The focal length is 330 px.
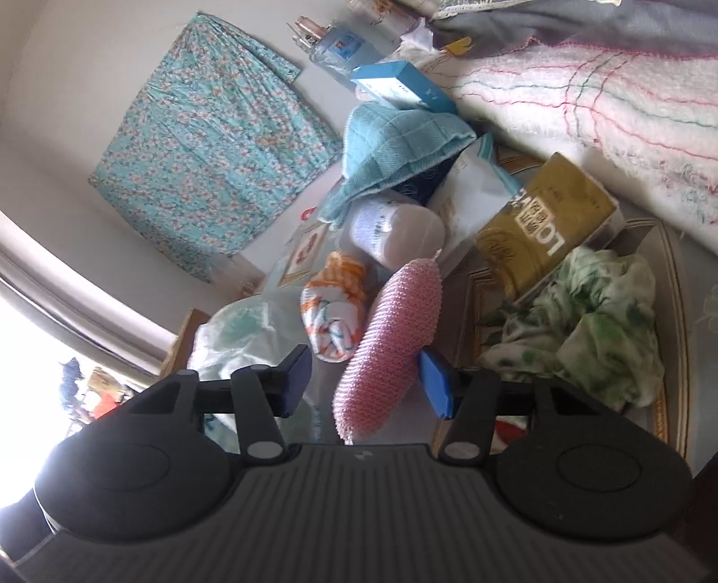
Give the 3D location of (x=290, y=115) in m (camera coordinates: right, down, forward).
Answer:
(-0.392, -0.844, 1.601)

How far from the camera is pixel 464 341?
17.6 cm

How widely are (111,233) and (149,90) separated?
2.871 feet

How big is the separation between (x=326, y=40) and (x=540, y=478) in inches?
65.03

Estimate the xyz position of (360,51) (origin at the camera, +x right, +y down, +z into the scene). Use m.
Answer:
(-0.019, -1.041, 1.310)

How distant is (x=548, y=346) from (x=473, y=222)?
0.092 metres

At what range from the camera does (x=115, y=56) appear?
1223 mm

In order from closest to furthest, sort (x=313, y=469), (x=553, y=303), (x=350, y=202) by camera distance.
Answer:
(x=313, y=469) < (x=553, y=303) < (x=350, y=202)

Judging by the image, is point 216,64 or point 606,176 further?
point 216,64

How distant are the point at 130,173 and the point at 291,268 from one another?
1750 mm

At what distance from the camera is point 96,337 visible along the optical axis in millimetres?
1306

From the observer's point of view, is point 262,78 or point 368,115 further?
point 262,78

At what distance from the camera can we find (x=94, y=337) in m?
1.301

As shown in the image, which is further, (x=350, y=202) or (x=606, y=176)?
(x=350, y=202)

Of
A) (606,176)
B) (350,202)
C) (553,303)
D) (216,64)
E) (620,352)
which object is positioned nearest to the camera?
(620,352)

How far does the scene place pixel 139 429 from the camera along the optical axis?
5.5 cm

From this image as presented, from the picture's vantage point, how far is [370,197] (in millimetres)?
239

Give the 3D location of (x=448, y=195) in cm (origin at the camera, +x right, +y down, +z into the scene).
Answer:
(5.5, -5.2, 21.0)

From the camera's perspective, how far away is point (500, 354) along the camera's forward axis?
125 millimetres

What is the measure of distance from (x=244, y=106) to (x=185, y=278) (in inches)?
42.00

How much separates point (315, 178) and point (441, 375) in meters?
1.806

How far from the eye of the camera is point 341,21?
4.170ft

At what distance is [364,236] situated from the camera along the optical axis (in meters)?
0.227
